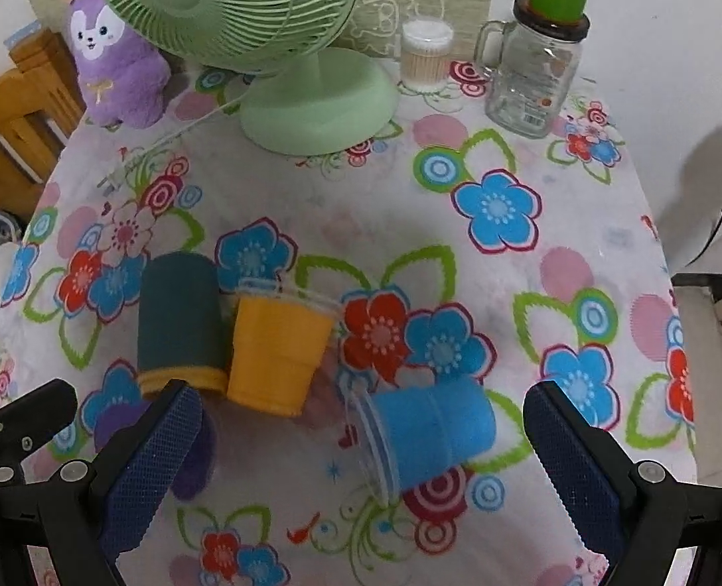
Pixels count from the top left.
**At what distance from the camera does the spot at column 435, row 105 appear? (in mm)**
408 millimeters.

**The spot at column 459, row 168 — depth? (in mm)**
371 millimeters.

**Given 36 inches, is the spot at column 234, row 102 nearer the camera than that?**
Yes.

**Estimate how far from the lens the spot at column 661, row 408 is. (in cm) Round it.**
27 centimeters.

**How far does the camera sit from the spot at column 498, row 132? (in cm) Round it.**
39 centimeters.

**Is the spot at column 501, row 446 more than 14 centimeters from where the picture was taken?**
Yes.

